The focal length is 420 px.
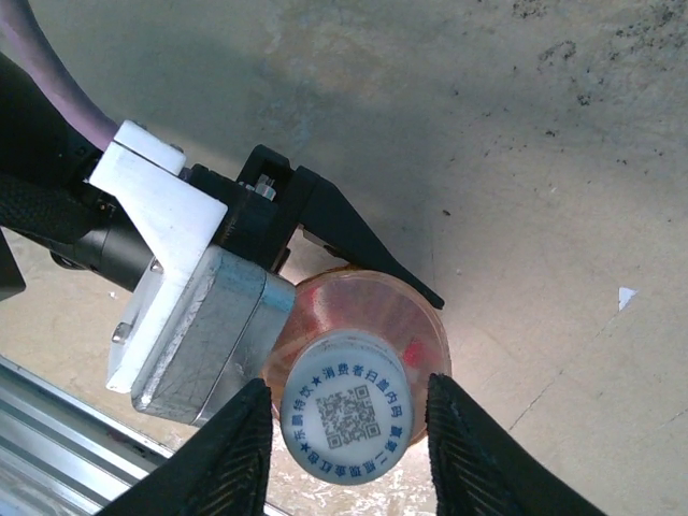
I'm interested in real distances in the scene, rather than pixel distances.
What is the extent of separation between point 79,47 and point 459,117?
0.284 m

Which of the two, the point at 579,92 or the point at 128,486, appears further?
the point at 128,486

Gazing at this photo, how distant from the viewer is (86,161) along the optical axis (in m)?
0.157

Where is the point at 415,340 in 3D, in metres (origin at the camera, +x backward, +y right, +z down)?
(-0.134, 0.023, 0.027)

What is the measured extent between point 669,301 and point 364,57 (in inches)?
9.37

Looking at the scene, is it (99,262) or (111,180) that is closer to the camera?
(111,180)

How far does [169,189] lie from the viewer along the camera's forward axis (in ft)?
0.313

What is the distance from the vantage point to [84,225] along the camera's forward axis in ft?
0.508

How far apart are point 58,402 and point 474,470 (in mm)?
384

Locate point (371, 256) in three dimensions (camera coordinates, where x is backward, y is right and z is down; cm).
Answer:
(-16.8, 1.1, 0.0)

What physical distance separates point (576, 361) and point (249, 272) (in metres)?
0.238

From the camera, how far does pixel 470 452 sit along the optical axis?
0.064 m

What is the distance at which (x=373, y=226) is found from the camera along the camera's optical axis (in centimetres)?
27.8

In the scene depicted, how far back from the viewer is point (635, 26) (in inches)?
9.47

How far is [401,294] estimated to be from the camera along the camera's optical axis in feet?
0.450

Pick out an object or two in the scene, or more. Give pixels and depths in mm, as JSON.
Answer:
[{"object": "thin white scrap", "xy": [627, 296], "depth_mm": 250}]

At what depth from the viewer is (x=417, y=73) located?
26.6 cm

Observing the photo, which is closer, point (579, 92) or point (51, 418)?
point (579, 92)
